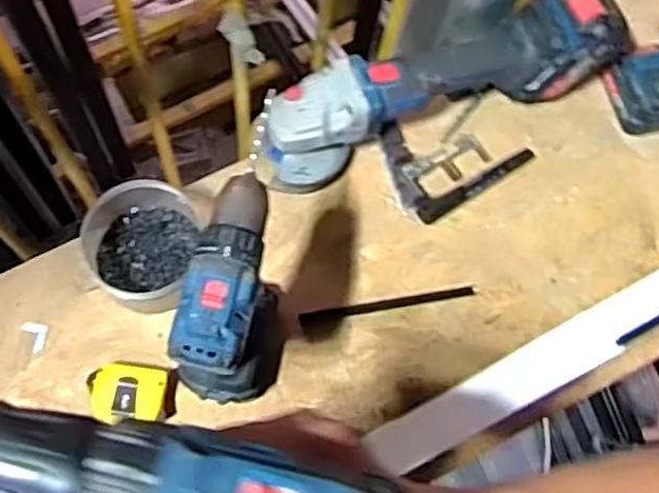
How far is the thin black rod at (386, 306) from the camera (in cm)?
72.5
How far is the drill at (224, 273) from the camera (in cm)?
61.6
